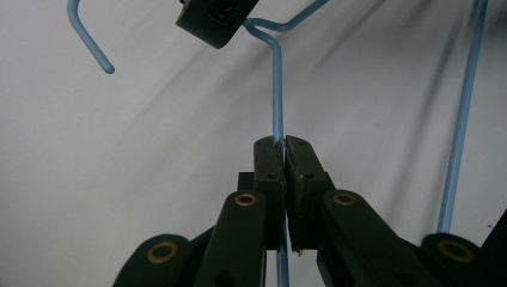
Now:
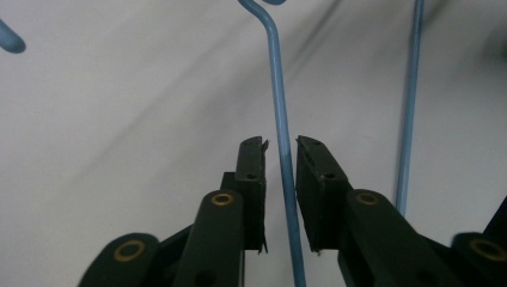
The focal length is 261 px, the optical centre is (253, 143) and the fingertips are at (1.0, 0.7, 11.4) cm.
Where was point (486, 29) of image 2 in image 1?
out of view
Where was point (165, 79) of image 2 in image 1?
[195, 89]
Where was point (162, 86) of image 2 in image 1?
[192, 95]
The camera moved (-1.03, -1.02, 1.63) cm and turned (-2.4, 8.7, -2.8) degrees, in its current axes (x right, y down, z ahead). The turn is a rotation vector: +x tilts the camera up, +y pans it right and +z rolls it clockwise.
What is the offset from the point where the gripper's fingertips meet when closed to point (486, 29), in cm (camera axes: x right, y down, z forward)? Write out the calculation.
Same point in image 1: out of view, so can't triangulate
Estimated depth ≈ 16.5 cm
Right of the camera = (x − centre x) × depth / focal length = (486 − 253) × 16.5 / 261 = 14.7 cm
Down from the camera = (y − centre y) × depth / focal length = (29 − 143) × 16.5 / 261 = -7.2 cm
Offset = (right, down, depth) − fingertips = (14.7, -7.2, 16.5) − (1.0, 0.7, 11.4) = (13.7, -7.9, 5.1) cm
If I closed now, would that point be between the fingertips? no
